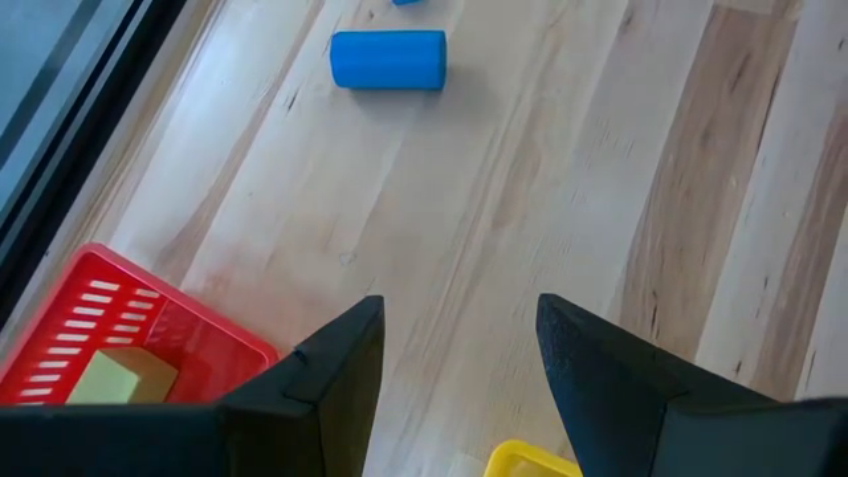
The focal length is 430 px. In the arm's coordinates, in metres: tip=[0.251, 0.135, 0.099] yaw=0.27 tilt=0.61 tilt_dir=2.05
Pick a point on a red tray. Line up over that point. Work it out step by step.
Red tray: pixel (92, 337)
Spot straight below the gripper: (479, 334)
Error right in the picture ≈ -0.194 m
Error up in the picture ≈ -0.002 m
Picture right, in the arm's axes = (cos(yaw), sin(yaw)) = (cos(0.27), sin(0.27)) = (0.964, 0.267)
Picture up, in the arm's axes = (-sin(yaw), cos(yaw)) = (-0.267, 0.964)
Move = error right × picture right + error up × picture up = -0.194 × (0.964, 0.267) + (-0.002) × (-0.267, 0.964) = (-0.186, -0.054) m
Target = tip + move = (0.251, 0.135) + (-0.186, -0.054) = (0.065, 0.081) m
Distance to move = √((-0.186)² + (-0.054)²) = 0.194 m
Lined up already (within 0.02 m)? 0.194 ≥ 0.02, so no
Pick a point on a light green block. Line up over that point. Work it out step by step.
Light green block: pixel (107, 378)
Spot straight below the gripper: (479, 334)
Error right in the picture ≈ -0.179 m
Error up in the picture ≈ -0.022 m
Picture right, in the arm's axes = (cos(yaw), sin(yaw)) = (cos(0.27), sin(0.27)) = (0.964, 0.267)
Picture up, in the arm's axes = (-sin(yaw), cos(yaw)) = (-0.267, 0.964)
Move = error right × picture right + error up × picture up = -0.179 × (0.964, 0.267) + (-0.022) × (-0.267, 0.964) = (-0.167, -0.069) m
Target = tip + move = (0.251, 0.135) + (-0.167, -0.069) = (0.084, 0.066) m
Distance to move = √((-0.167)² + (-0.069)²) = 0.181 m
Lined up already (within 0.02 m)? 0.181 ≥ 0.02, so no
